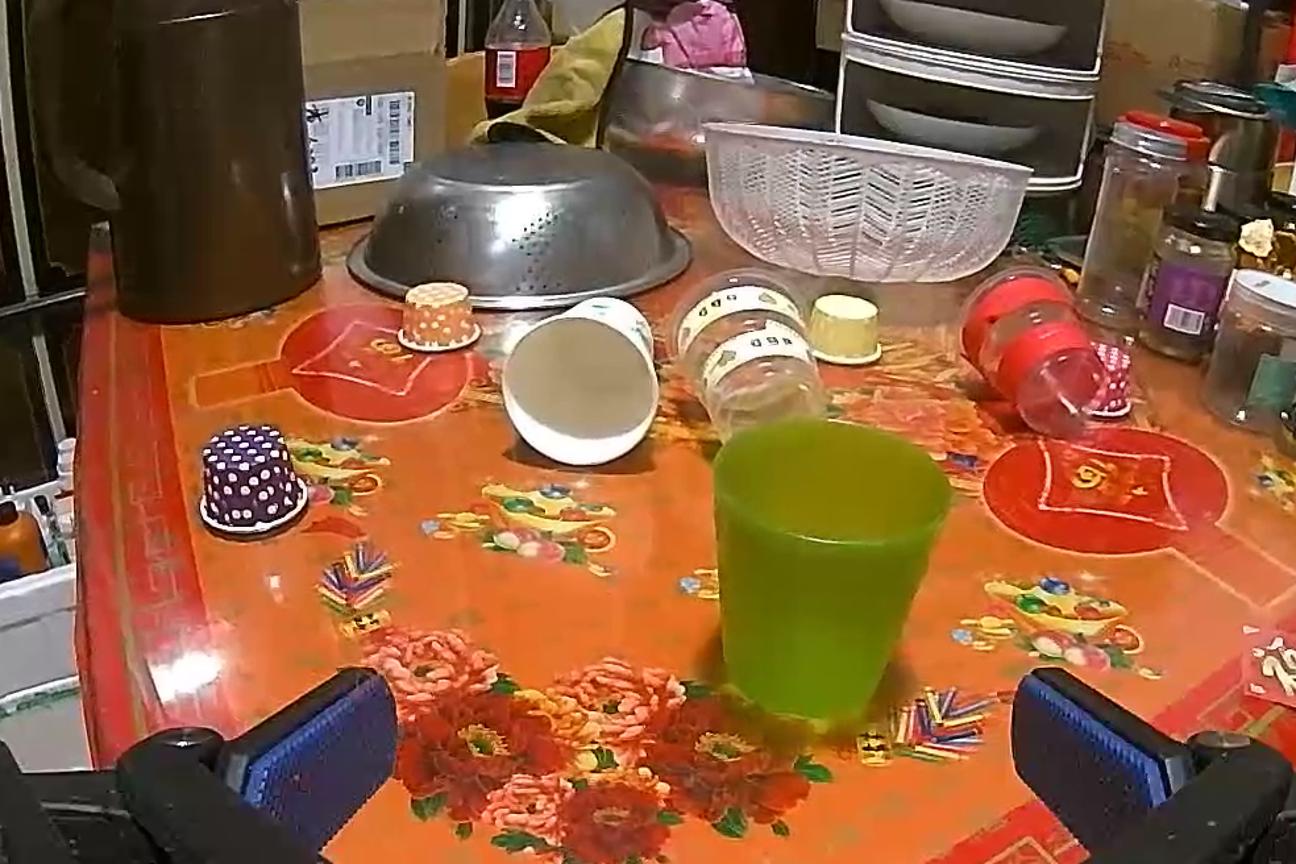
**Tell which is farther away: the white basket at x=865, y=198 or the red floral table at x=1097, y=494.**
white basket

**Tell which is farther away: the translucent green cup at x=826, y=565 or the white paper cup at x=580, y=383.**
white paper cup

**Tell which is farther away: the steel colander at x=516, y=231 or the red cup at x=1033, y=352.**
steel colander

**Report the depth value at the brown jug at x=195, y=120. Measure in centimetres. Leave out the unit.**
53.4

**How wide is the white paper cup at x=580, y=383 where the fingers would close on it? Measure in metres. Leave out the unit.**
0.073

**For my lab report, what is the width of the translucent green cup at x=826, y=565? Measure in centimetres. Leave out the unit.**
6.3

